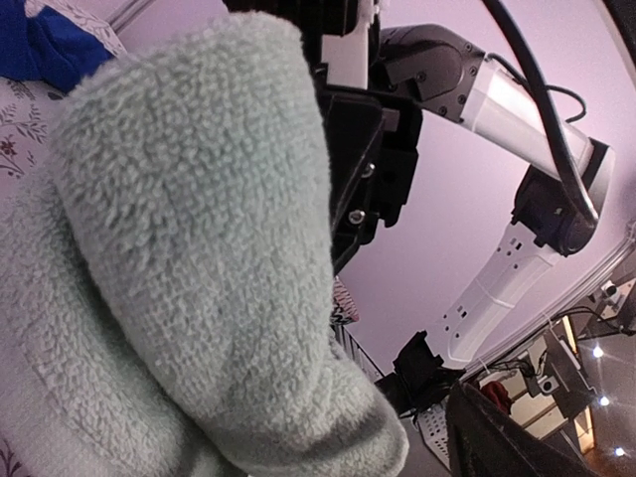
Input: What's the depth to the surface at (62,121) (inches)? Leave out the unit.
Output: 1.3
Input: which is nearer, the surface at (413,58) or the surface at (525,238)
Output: surface at (413,58)
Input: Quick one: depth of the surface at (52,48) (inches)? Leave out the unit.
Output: 7.7
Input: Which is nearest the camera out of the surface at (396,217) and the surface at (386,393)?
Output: surface at (396,217)
